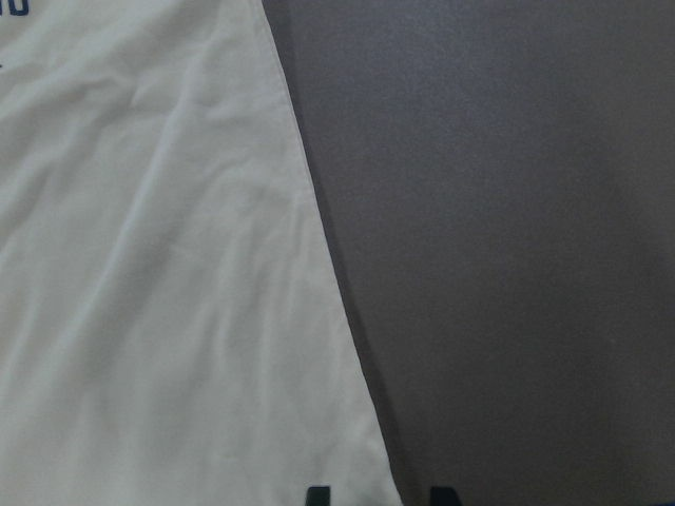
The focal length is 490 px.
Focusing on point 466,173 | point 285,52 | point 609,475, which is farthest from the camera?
point 285,52

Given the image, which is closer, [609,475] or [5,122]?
[609,475]

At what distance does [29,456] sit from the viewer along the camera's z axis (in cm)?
17.1

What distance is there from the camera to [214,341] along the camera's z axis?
17.6 centimetres

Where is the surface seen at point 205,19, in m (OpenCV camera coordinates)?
(-0.059, -0.103, 0.216)

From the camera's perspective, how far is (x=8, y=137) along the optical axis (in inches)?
8.19

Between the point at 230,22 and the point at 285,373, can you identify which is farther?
the point at 230,22

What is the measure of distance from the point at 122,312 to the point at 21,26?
0.494 feet

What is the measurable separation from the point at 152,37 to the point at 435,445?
20.3cm

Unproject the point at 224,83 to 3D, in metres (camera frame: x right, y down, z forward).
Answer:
(-0.048, -0.071, 0.206)

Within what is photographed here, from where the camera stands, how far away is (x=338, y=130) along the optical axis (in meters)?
0.196

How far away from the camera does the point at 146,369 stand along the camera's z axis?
0.175m

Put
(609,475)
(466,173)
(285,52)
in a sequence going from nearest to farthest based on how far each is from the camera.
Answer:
(609,475) < (466,173) < (285,52)

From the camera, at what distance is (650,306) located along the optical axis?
0.165 m

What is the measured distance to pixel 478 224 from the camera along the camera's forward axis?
179 millimetres

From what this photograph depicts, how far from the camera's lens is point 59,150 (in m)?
0.204

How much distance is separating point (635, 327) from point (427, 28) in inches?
5.53

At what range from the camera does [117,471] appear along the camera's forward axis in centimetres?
16.6

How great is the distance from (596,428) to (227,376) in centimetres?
12.4

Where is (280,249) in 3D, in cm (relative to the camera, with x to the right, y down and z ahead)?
(-2.2, -0.1, 18.3)

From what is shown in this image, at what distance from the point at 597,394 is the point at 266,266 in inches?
4.77

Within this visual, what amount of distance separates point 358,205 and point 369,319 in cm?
4.4

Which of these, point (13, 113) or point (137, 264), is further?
point (13, 113)
